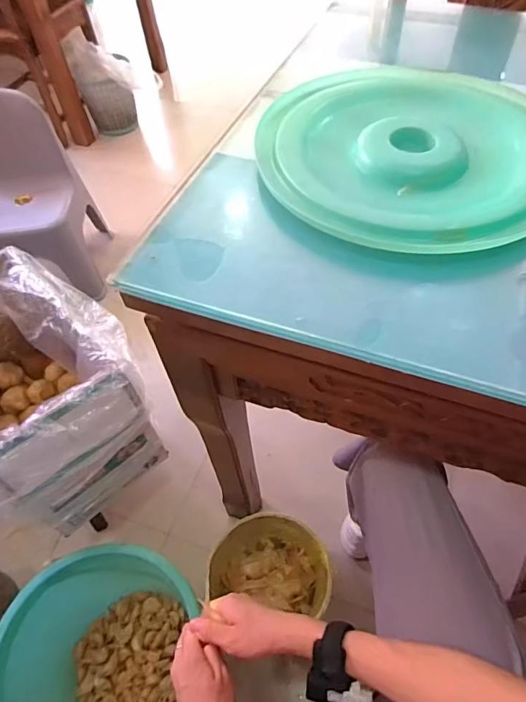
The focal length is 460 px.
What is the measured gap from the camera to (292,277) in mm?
453

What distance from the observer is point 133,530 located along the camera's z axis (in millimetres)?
1035

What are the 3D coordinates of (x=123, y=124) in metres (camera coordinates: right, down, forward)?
(-0.603, -0.984, 2.085)

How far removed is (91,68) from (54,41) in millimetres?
206

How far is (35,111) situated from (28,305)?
2.639 feet

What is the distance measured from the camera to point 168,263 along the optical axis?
0.47 metres

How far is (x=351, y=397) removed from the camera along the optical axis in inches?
18.37

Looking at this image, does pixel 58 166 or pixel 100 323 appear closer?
pixel 100 323

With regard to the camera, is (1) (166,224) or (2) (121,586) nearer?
(1) (166,224)

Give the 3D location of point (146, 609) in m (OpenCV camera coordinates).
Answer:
(-0.228, 0.510, 0.896)

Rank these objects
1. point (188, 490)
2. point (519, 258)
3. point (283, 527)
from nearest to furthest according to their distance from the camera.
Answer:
1. point (519, 258)
2. point (283, 527)
3. point (188, 490)

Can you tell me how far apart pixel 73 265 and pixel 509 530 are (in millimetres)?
1343

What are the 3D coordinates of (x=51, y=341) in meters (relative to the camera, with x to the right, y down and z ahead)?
(-0.361, -0.015, 0.809)

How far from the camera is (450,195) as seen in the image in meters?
0.49

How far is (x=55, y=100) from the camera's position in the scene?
1.87m

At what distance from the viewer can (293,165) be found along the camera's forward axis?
529 mm

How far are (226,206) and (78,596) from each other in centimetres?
75.1

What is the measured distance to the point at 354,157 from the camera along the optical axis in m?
0.54

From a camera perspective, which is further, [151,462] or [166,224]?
[151,462]

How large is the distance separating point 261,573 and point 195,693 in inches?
14.92

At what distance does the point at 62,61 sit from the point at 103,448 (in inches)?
65.35

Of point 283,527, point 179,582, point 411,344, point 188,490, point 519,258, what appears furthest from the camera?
point 188,490

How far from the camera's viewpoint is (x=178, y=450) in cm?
116.6
